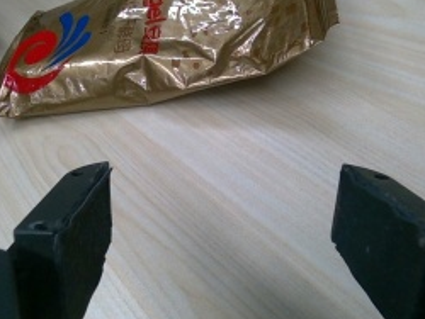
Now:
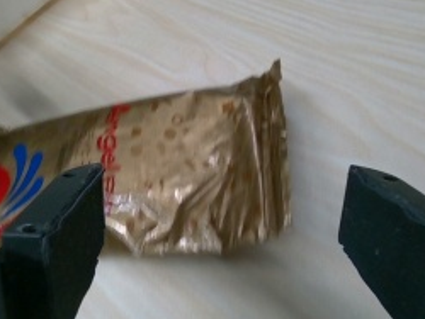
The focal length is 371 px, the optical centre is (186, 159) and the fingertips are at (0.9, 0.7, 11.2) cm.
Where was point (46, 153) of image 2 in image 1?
[93, 15]
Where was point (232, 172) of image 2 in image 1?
[275, 11]
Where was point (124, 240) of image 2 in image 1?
[170, 77]
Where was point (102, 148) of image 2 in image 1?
[148, 5]
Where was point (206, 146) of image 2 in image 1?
out of view
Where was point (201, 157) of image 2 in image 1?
[245, 6]
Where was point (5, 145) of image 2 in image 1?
[49, 17]
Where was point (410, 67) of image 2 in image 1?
out of view
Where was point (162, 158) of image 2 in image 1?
[207, 9]
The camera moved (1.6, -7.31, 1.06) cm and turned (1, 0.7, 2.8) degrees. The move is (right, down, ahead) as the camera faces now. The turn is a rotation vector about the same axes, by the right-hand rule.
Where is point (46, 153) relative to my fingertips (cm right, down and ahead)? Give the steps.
Same point in image 1: (93, 15)
Lens distortion: small
Corrected for the turn = (93, 15) rotated by (-1, -0.7, -2.8) degrees = (82, 27)
Shift in y = 27 − 153 = -126 px
Pixels from centre = 27 − 159 = -132 px
Depth = (focal length × move down − pixels from centre × move ahead) / shift = (371 × (-7.31) − (-132) × 1.06) / (-126) = (-2712.01 − (-139.92)) / (-126) = -2572.09 / (-126) = 20.4 cm
Right of the camera = (x − centre x) × depth / focal length = (46 − 186) × 20.4 / 371 = -7.7 cm
Down from the camera = (y − centre y) × depth / focal length = (153 − 159) × 20.4 / 371 = -0.3 cm
From the fingertips = (right, down, depth) − fingertips = (-7.7, -0.3, 20.4) − (0.9, 0.7, 11.2) = (-8.6, -1.0, 9.2) cm
Between the fingers? no
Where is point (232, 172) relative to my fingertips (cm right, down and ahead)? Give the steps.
Same point in image 1: (275, 11)
Lens distortion: small
Corrected for the turn = (275, 11) rotated by (-1, -0.7, -2.8) degrees = (263, 15)
Shift in y = 15 − 172 = -157 px
Pixels from centre = 15 − 159 = -144 px
Depth = (focal length × move down − pixels from centre × move ahead) / shift = (371 × (-7.31) − (-144) × 1.06) / (-157) = (-2712.01 − (-152.64)) / (-157) = -2559.37 / (-157) = 16.3 cm
Right of the camera = (x − centre x) × depth / focal length = (232 − 186) × 16.3 / 371 = 2.0 cm
Down from the camera = (y − centre y) × depth / focal length = (172 − 159) × 16.3 / 371 = 0.6 cm
From the fingertips = (right, down, depth) − fingertips = (2.0, 0.6, 16.3) − (0.9, 0.7, 11.2) = (1.1, -0.1, 5.1) cm
Between the fingers? no
